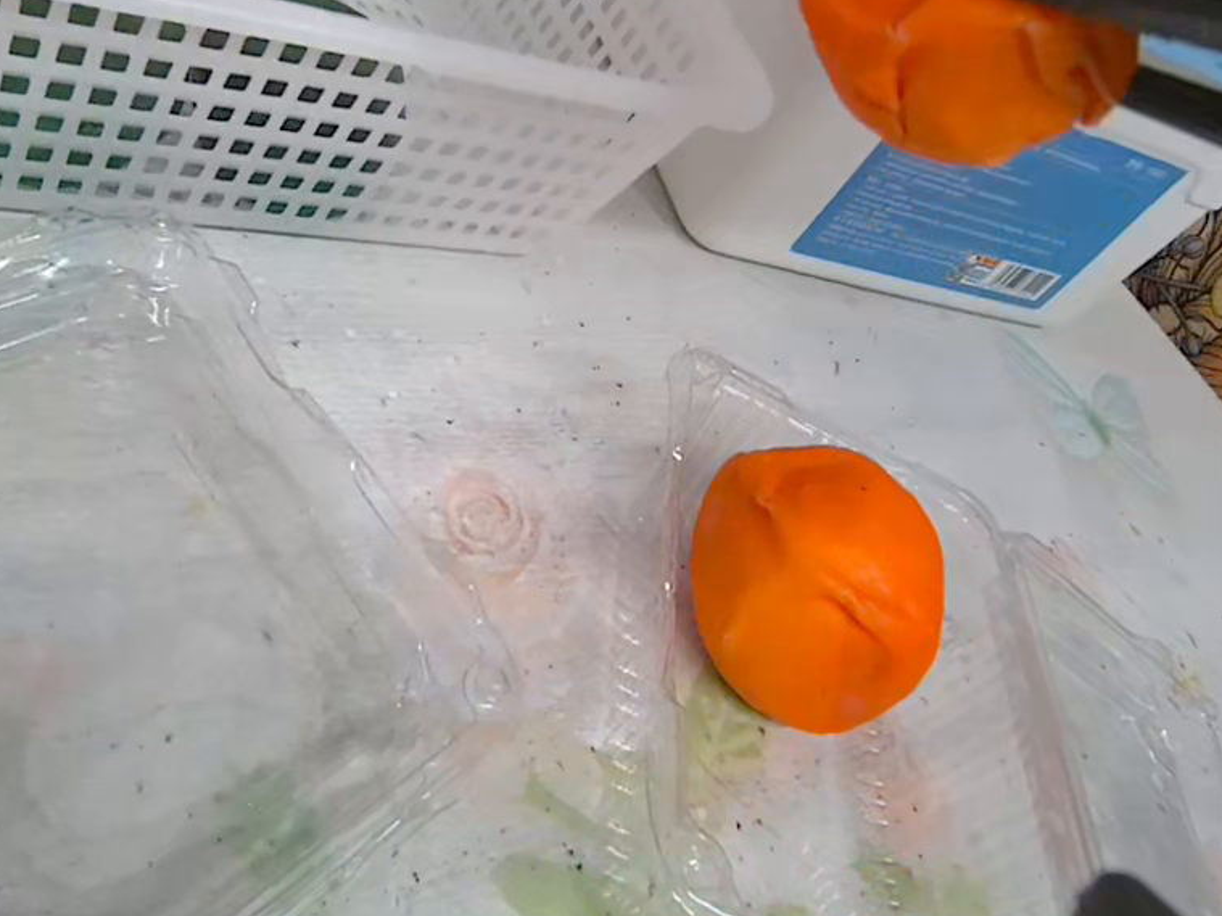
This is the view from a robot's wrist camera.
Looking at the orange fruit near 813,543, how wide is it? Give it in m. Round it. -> It measures about 0.07 m.
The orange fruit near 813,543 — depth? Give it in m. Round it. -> About 0.31 m.
